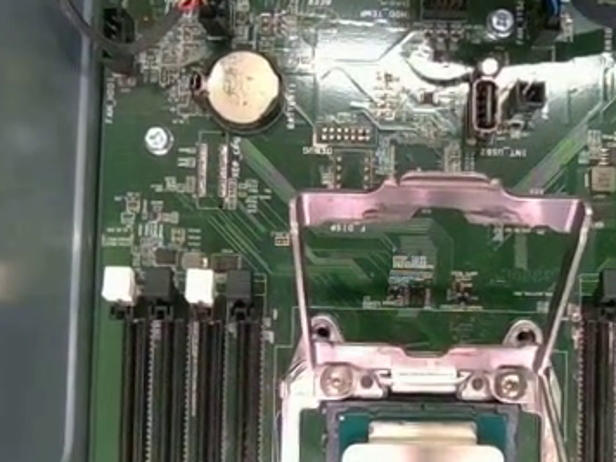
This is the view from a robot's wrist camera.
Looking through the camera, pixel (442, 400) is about 179 mm away.
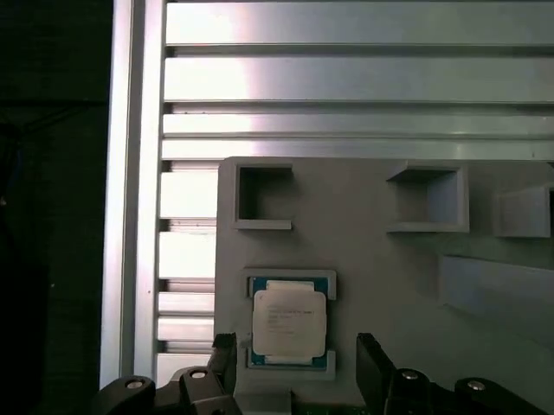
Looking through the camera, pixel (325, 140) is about 231 mm away.
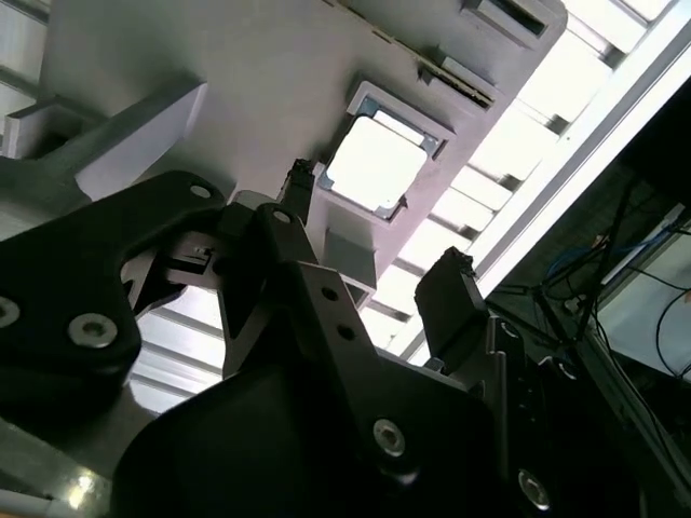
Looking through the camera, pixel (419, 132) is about 220 mm away.
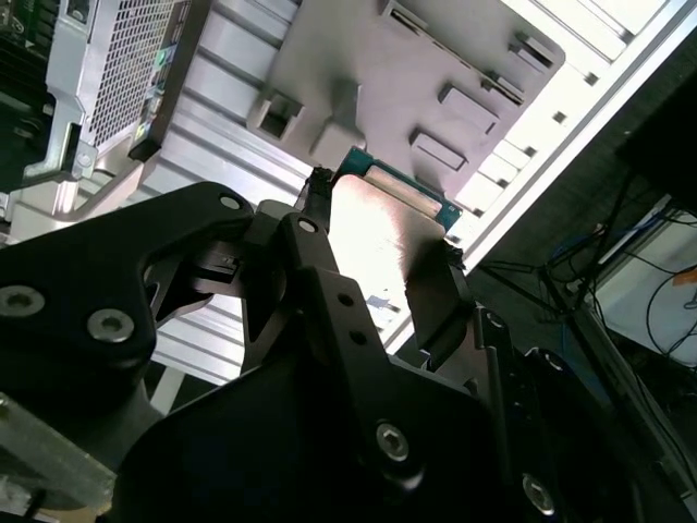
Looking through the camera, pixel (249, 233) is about 105 mm away.
